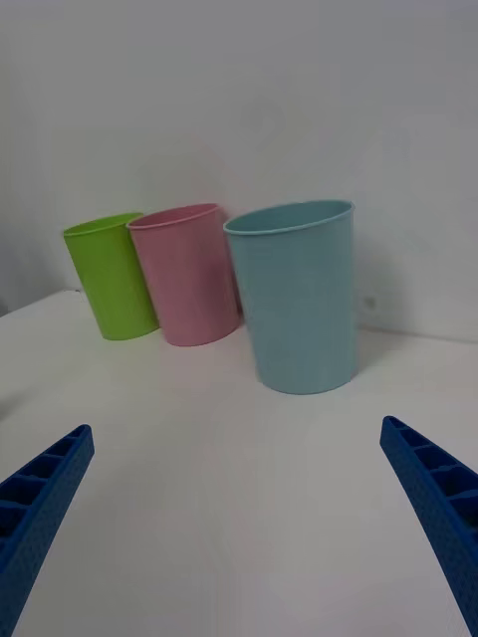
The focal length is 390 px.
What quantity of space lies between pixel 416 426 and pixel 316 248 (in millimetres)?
221

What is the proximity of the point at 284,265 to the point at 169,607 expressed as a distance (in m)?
0.325

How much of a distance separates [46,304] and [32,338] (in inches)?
8.87

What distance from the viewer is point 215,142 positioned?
2.010 ft

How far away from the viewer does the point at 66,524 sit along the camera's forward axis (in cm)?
39.8

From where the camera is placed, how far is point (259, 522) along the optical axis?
14.24 inches

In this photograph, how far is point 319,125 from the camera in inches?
19.83

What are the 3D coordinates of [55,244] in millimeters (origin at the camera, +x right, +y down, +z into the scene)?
(-490, -211, 1062)

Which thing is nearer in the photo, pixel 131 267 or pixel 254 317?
pixel 254 317

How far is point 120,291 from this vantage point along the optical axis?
27.75 inches

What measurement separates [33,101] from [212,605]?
958 millimetres

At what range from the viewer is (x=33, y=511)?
108 mm

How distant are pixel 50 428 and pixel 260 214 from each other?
418 mm

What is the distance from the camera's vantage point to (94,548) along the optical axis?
37.0cm

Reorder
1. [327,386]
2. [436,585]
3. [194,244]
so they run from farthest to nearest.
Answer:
[194,244], [327,386], [436,585]

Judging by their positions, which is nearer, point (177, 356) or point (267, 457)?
point (267, 457)

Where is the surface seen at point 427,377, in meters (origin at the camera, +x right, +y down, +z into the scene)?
(0.241, 0.070, 0.487)

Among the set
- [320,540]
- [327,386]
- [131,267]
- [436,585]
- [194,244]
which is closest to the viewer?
[436,585]

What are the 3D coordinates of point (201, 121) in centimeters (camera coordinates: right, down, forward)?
(-5.2, -31.3, 60.9)

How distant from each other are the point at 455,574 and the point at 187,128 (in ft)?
2.184

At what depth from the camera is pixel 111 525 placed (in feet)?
1.280

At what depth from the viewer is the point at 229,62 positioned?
529mm
